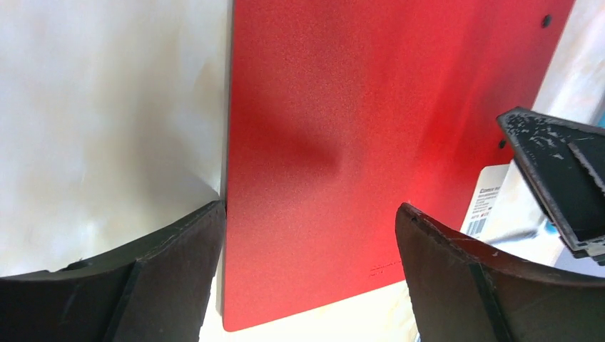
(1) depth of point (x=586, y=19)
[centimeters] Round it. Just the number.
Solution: 28
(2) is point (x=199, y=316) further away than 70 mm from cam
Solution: Yes
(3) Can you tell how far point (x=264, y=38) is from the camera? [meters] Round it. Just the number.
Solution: 0.13
